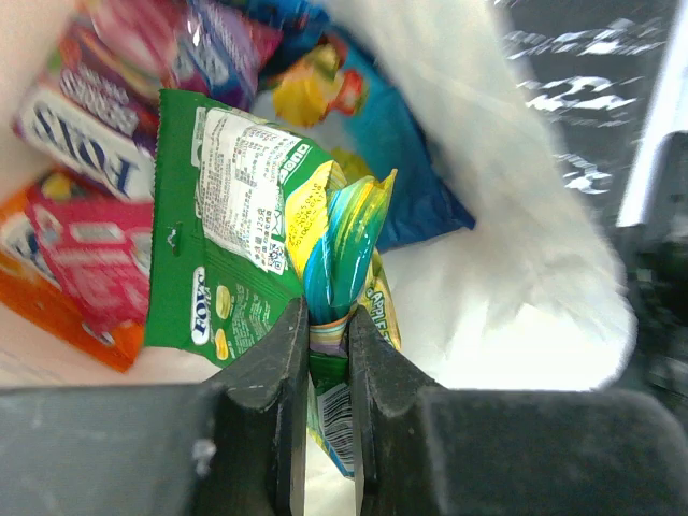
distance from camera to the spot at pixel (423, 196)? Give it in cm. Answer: 26.0 cm
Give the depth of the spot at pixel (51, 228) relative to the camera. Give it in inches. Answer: 10.0 in
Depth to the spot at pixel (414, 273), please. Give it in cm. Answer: 28.4 cm
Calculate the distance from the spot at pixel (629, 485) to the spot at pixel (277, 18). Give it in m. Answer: 0.272 m
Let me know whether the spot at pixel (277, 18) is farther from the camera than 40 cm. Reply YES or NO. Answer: NO
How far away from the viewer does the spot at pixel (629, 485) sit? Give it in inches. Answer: 1.1 in
